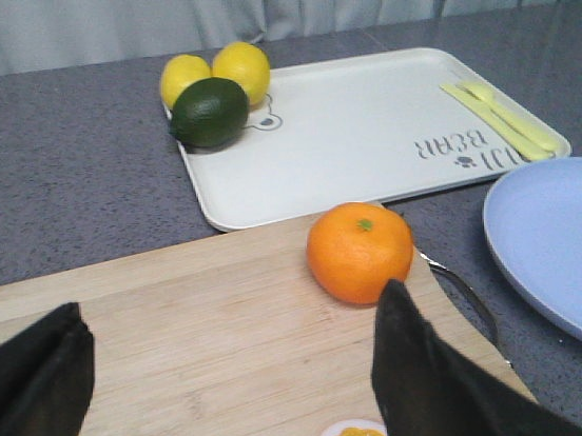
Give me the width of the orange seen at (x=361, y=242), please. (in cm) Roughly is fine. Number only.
7
